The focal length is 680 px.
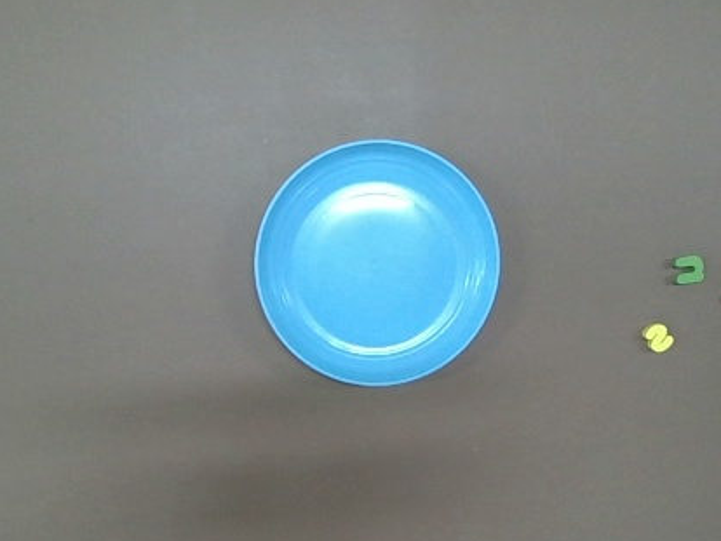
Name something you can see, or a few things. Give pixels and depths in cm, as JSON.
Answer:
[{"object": "blue plate", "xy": [378, 263], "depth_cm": 56.5}]

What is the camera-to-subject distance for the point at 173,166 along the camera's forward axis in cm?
55.1

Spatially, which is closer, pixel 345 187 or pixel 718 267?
pixel 345 187

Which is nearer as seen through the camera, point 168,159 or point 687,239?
point 168,159

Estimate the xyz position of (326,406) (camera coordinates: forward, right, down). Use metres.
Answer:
(0.573, -0.029, 0.117)

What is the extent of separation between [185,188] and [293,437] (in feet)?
0.746

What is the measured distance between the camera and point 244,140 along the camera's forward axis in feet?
1.822

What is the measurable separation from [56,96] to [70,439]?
0.924 feet

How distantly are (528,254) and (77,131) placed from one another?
38.4cm

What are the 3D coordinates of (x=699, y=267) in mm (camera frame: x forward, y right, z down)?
(590, 291, -2)

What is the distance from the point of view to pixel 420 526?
58.6 cm

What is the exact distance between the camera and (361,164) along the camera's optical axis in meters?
0.554

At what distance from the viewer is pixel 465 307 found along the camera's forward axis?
22.26 inches

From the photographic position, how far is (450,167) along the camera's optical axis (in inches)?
21.45

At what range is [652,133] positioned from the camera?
0.586 m

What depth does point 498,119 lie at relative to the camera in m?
0.574

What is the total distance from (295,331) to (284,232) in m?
0.081
